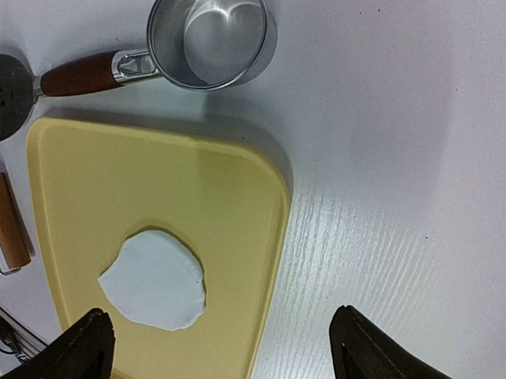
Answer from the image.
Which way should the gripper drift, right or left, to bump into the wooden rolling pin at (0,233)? left
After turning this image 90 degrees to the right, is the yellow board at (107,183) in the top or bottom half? top
